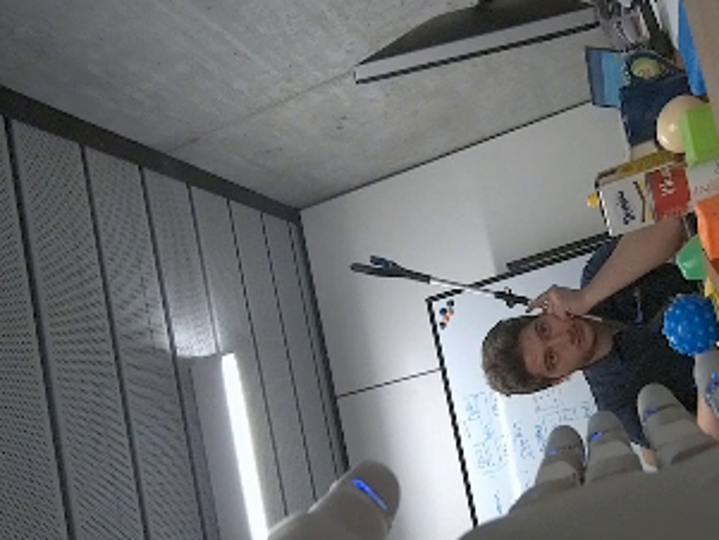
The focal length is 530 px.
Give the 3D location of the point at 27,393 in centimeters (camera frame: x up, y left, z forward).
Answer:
(-29.6, 78.7, 153.8)

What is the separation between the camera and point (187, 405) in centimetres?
191.0

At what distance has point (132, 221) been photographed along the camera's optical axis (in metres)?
2.00

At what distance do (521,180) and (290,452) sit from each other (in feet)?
4.72

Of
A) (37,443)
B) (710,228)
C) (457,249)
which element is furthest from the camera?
(457,249)

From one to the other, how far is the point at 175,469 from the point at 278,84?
45.55 inches

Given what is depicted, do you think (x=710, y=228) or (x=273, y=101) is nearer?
(x=710, y=228)

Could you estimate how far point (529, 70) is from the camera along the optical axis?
1941 mm

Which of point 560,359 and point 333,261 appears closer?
point 560,359

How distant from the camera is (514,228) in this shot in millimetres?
2274

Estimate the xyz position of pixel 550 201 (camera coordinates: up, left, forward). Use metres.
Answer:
(0.276, -0.830, 2.215)

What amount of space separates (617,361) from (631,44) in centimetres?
64.8

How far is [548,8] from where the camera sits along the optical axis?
78.3 cm

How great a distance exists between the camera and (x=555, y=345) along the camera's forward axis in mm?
1181

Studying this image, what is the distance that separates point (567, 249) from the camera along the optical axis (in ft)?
6.17

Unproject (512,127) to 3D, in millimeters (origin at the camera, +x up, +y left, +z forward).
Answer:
(571, -679, 2310)

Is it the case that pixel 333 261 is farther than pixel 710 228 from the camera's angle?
Yes

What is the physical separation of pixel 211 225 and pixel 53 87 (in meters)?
0.64

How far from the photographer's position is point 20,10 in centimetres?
152.6

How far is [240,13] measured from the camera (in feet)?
5.16

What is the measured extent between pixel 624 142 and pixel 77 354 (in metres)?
2.03

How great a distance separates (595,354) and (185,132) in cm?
154.7

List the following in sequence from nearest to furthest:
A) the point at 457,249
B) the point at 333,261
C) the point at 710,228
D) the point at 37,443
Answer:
the point at 710,228 < the point at 37,443 < the point at 457,249 < the point at 333,261
